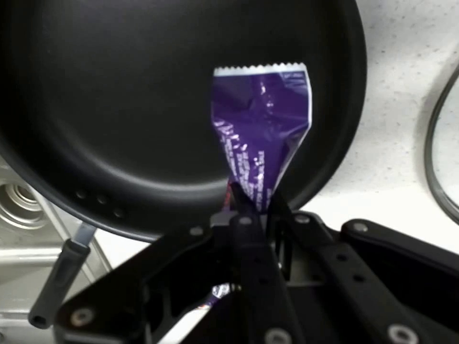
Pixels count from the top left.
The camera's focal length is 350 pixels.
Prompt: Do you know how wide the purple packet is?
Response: 1.4 in

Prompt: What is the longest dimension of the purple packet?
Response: 2.5 in

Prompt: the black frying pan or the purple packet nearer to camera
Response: the purple packet

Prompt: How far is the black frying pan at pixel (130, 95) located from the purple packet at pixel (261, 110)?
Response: 7.0 in

